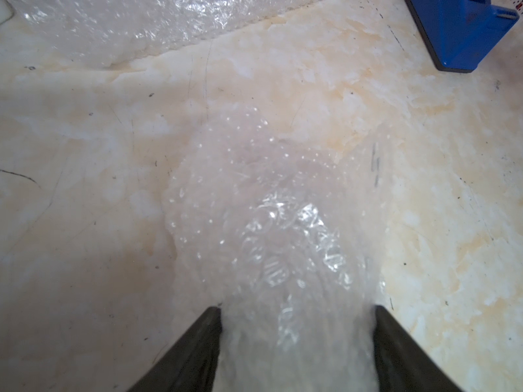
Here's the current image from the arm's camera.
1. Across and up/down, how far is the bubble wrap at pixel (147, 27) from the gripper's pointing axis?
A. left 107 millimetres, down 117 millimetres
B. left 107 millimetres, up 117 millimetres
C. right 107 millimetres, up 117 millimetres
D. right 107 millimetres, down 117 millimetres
B. left 107 millimetres, up 117 millimetres
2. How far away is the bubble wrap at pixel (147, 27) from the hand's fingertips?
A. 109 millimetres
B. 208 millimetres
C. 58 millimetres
B. 208 millimetres
